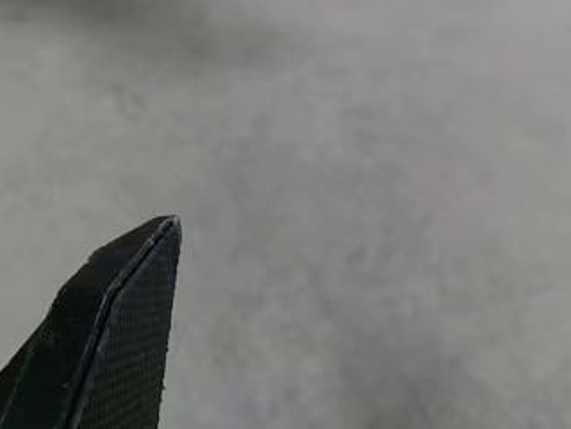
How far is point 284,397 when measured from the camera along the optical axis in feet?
0.547

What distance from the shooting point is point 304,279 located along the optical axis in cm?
18.3

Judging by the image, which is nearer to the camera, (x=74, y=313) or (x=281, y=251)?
(x=74, y=313)

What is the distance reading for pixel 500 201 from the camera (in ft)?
0.610

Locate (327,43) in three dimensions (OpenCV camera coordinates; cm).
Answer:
(1.4, -5.7, 23.0)

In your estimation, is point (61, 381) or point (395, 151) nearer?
point (61, 381)

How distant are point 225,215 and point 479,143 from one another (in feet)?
0.245

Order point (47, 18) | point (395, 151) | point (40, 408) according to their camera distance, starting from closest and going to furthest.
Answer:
point (40, 408) → point (395, 151) → point (47, 18)

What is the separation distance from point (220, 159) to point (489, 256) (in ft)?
0.267

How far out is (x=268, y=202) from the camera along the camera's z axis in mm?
198

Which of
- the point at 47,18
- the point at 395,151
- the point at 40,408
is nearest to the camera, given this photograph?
the point at 40,408

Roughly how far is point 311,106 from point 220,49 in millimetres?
41

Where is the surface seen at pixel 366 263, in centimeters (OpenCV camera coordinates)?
(2.1, 1.2, 18.3)

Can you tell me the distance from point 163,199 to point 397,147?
2.69 inches

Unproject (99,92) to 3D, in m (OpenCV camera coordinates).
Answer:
(-0.060, -0.040, 0.227)

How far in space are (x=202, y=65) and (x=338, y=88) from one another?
0.152 feet

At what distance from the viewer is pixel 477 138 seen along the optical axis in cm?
19.9

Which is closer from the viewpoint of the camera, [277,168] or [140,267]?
[140,267]

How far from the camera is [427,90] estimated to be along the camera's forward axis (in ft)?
0.699

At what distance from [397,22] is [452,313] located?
108mm

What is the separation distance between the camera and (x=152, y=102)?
0.222 m

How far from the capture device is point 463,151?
197 millimetres

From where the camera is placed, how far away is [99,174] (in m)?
0.208
